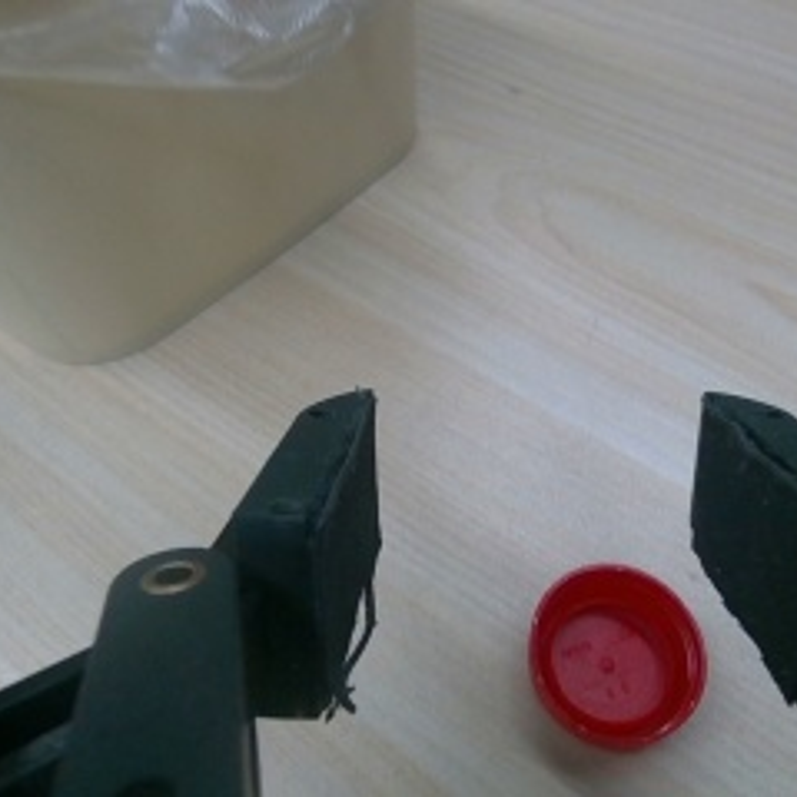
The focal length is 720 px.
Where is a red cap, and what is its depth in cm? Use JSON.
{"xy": [619, 662], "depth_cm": 14.2}
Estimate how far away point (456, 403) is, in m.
0.18
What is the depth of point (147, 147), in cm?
15.2
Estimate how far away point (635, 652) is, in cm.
14.2
